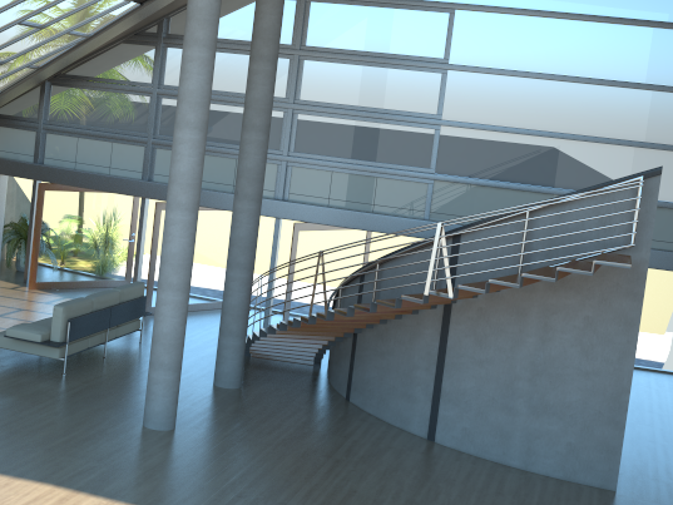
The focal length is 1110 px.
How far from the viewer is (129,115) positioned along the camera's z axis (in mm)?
19461

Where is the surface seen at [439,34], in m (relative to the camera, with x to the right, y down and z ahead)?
(1.64, -3.50, 17.90)

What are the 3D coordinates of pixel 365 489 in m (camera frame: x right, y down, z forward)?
(0.29, 2.45, 11.73)

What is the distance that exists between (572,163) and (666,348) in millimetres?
5858

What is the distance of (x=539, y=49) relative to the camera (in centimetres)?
1772

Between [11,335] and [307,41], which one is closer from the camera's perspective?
[11,335]

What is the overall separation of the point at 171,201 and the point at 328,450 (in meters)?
3.37

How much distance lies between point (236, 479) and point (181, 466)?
61cm

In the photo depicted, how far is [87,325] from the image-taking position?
15.0m

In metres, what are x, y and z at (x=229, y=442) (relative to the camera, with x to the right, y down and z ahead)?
(-1.21, 2.15, 12.63)

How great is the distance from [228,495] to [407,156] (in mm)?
8525

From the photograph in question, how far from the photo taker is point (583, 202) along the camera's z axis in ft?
41.6

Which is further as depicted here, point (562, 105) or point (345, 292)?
point (562, 105)

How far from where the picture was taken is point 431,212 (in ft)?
59.8

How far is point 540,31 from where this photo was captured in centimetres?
1768

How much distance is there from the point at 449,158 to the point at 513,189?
112cm

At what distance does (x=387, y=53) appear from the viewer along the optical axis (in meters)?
18.1

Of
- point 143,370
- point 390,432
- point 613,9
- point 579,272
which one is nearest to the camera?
point 579,272

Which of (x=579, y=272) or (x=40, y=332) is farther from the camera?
(x=40, y=332)

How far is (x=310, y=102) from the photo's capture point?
60.4 ft

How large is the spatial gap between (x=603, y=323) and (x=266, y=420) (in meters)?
4.14

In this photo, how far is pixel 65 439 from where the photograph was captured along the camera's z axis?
39.2 feet

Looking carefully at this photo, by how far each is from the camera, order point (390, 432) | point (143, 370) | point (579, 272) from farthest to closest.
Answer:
point (143, 370) > point (390, 432) > point (579, 272)
